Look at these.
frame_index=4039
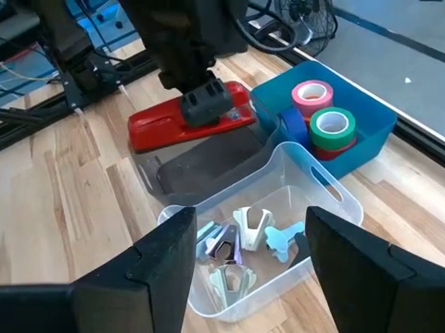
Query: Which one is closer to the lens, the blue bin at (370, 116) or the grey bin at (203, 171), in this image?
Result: the blue bin
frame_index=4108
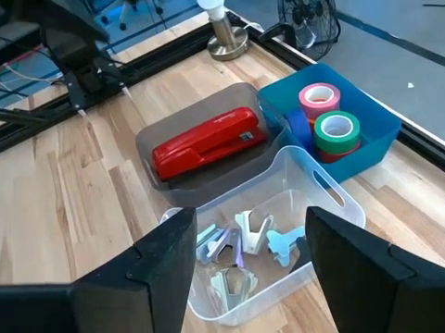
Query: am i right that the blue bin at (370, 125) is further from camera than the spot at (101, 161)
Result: no
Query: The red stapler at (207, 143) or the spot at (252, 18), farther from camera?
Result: the spot at (252, 18)
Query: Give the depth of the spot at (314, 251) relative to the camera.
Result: 9.6 centimeters
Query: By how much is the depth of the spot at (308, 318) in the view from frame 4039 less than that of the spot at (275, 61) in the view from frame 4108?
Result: 30.7 centimeters
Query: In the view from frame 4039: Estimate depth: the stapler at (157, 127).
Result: 38.3 centimeters
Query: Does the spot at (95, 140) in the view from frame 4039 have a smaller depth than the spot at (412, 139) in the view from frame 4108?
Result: no
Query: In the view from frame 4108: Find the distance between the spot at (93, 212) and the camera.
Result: 48.8 centimeters
